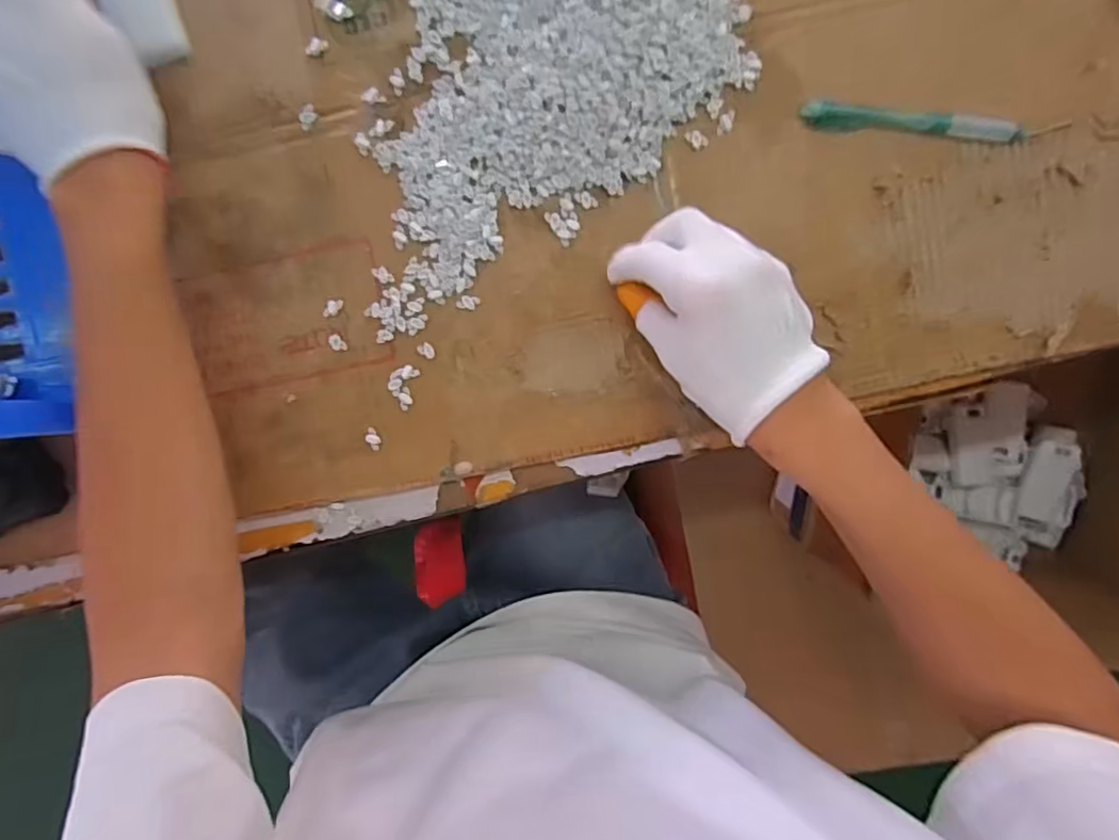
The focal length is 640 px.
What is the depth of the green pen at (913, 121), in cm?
38.1
